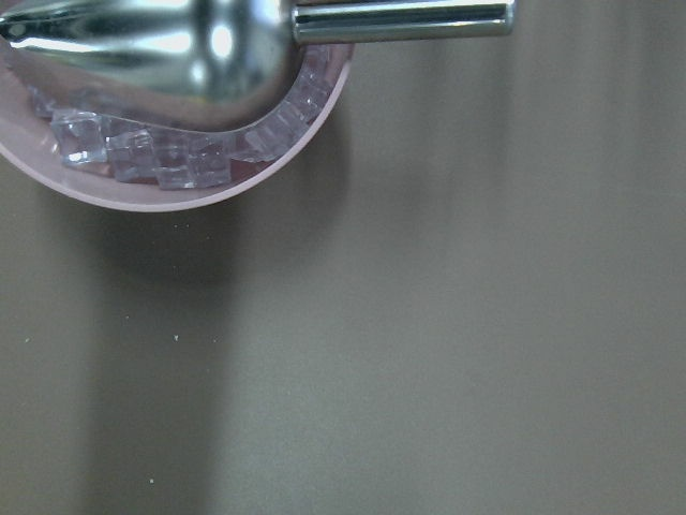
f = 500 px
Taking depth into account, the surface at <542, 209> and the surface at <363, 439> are 20 cm apart.
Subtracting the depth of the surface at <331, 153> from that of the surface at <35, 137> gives -8 cm.
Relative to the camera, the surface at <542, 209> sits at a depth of 34 cm.
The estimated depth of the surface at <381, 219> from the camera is 34 cm.
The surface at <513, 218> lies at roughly 34 cm from the camera.
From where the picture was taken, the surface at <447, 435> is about 34 cm away.
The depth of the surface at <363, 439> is 34 cm.
